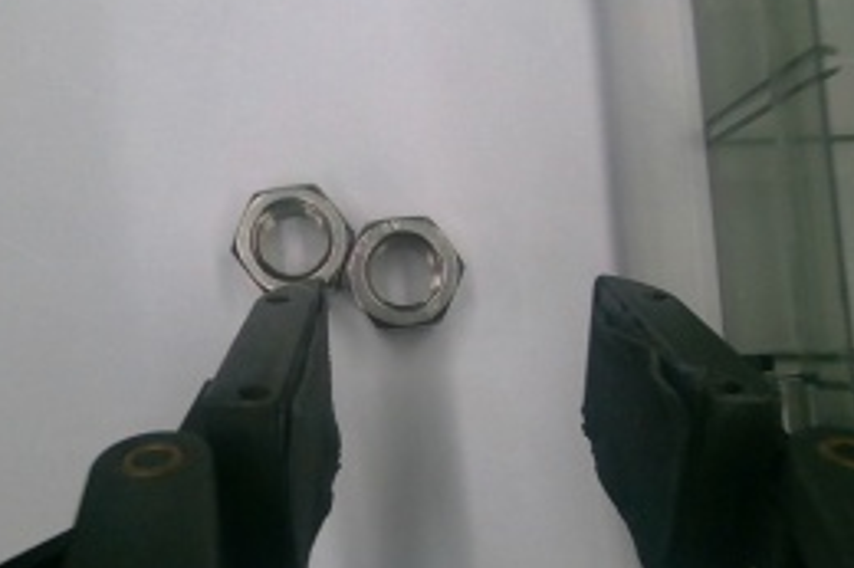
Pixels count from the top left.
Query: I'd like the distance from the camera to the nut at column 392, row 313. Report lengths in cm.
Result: 13.5 cm
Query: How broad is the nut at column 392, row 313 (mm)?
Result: 22 mm
